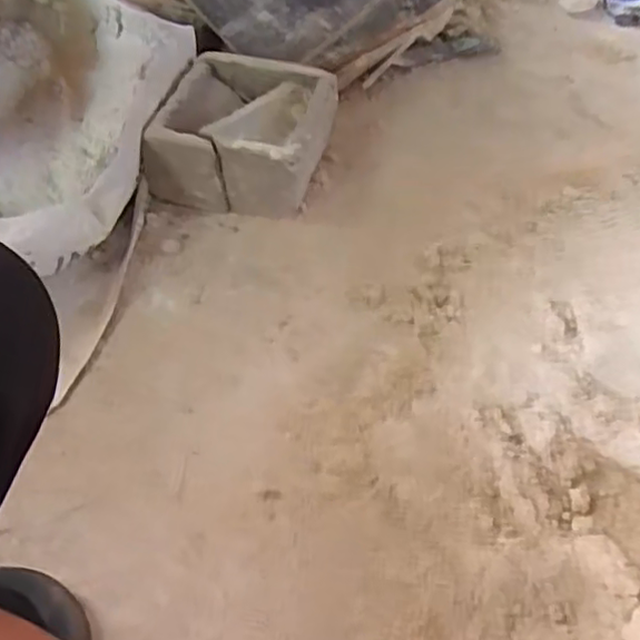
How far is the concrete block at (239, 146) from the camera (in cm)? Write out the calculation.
Edge pixels: (144, 135), (330, 135)
Physical span ≈ 24.2 cm
Apparent span = 330 - 144 = 186 px
Focal length ≈ 700 px
Distance from the camera = focal length * physical span / apparent span = 700 * 24.2 / 186 = 91.1 cm
